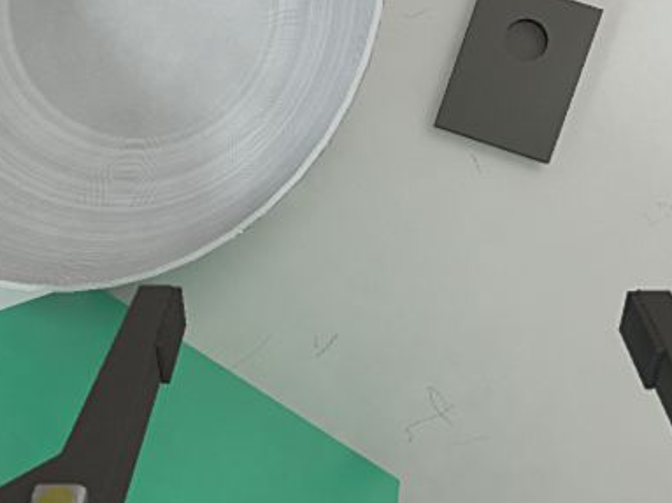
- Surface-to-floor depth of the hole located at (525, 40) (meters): 0.006
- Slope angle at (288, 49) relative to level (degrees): 37
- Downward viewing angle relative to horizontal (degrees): 81
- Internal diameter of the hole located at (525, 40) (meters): 0.016
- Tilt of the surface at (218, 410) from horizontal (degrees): 90
